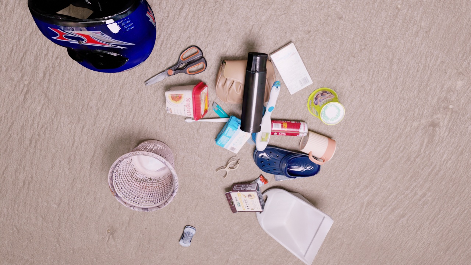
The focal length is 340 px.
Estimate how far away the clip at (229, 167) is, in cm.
127.5
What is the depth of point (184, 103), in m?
1.08
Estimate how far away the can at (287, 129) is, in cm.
120.4
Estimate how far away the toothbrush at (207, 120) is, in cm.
120.1
